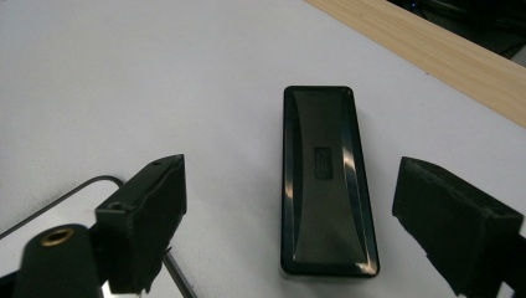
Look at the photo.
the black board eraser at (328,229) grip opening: 5 centimetres
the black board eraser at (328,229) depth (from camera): 14 centimetres
